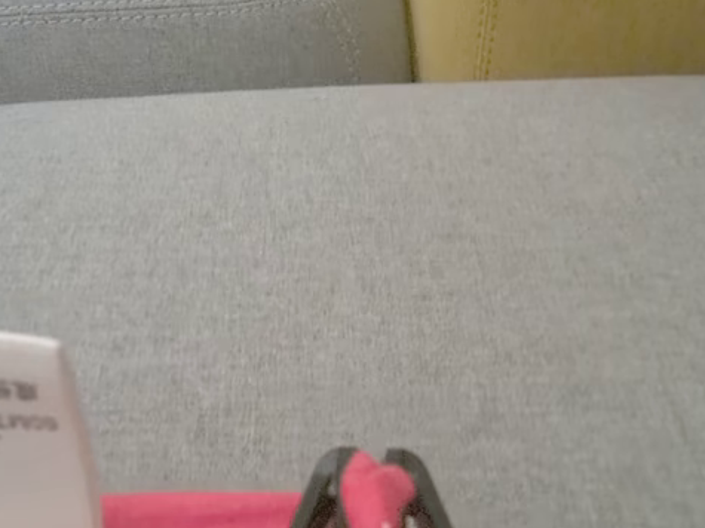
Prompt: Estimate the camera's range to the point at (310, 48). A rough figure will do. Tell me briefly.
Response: 471 mm or so.

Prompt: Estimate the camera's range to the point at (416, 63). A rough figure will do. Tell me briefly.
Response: About 464 mm.

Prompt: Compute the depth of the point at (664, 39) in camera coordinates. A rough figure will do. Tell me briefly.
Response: Looks like 417 mm.

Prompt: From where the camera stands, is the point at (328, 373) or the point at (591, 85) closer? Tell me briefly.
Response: The point at (328, 373), I think.

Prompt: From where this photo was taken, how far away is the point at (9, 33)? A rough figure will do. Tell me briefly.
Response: Estimated at 437 mm.

